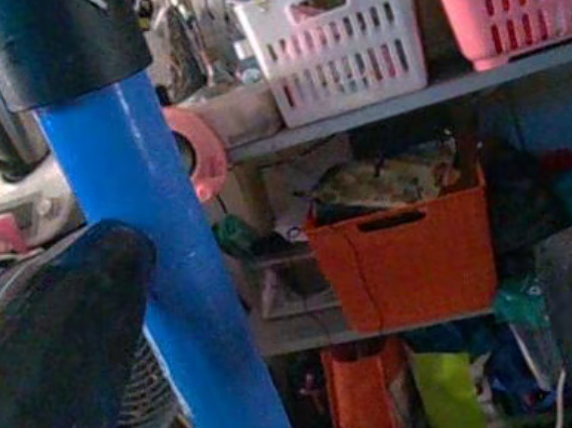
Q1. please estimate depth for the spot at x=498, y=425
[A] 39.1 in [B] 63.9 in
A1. A

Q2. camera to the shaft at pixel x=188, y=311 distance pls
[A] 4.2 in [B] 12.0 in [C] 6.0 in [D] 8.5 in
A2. A

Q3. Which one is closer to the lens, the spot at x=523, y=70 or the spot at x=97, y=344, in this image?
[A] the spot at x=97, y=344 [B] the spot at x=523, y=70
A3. A

